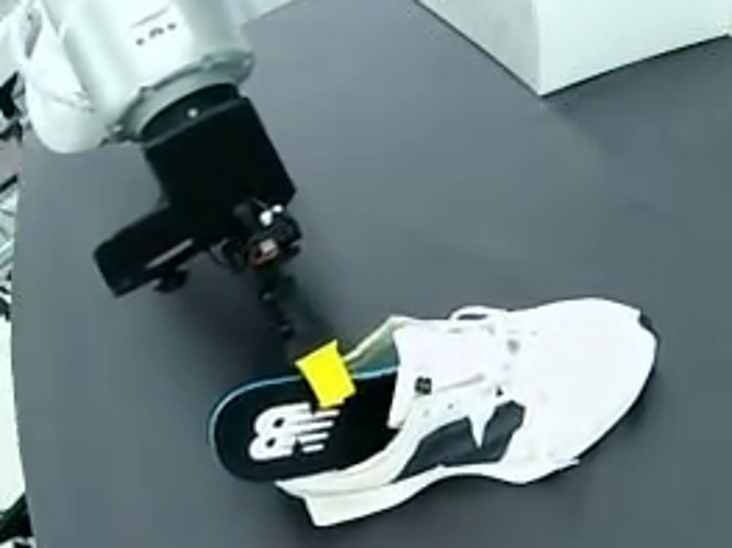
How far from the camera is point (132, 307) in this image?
0.593m

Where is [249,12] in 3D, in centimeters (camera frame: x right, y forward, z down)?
(-20.5, 93.0, -46.0)

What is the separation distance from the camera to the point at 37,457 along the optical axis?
0.523 m

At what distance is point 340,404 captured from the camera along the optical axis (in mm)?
340

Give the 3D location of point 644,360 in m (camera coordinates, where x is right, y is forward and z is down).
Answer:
(0.191, 0.368, 0.053)

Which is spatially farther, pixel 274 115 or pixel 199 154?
pixel 274 115

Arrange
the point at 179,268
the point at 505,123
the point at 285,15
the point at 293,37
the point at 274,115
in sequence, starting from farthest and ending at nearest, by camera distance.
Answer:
the point at 285,15
the point at 293,37
the point at 274,115
the point at 505,123
the point at 179,268

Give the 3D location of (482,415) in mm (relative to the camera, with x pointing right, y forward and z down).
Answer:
(73, 353, 88)

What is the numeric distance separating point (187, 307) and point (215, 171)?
0.983ft

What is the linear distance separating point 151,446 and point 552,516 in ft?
1.145

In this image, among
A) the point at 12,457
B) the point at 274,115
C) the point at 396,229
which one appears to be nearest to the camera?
the point at 396,229

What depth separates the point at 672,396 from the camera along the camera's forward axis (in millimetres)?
390

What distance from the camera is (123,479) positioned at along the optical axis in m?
0.476

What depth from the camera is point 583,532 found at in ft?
1.155

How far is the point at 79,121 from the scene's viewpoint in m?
0.349

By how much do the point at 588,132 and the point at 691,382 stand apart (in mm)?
289

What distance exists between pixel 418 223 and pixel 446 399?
23.8cm

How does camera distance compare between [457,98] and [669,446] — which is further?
[457,98]

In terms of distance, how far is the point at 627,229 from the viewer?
485 millimetres

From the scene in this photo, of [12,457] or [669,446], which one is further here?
[12,457]

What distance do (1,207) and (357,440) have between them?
1927 mm

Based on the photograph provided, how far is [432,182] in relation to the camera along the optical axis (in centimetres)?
57.2

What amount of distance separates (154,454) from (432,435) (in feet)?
0.905
